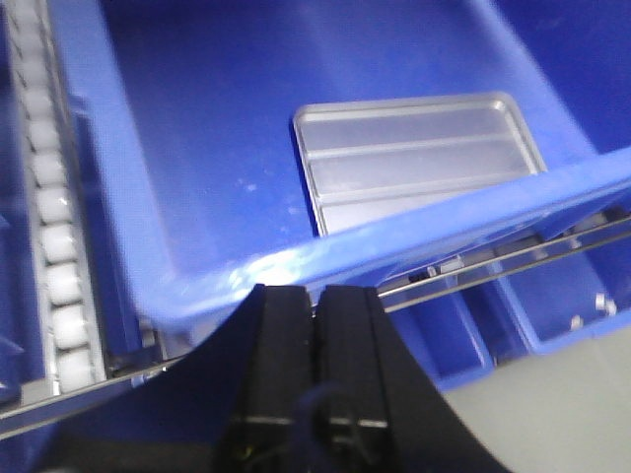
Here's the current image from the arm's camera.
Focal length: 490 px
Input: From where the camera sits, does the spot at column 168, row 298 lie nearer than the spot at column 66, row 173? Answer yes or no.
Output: yes
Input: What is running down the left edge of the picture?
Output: It is a metal rail with a row of small white rollers.
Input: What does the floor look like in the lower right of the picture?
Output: Plain grey floor
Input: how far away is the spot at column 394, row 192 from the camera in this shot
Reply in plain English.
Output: Around 41.4 cm.
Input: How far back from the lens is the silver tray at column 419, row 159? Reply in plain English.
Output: About 43.3 cm.
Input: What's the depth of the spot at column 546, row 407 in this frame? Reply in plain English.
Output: It's 104.7 cm away.
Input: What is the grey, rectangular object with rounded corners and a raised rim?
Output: A shallow grey tray
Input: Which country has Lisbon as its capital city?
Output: Portugal
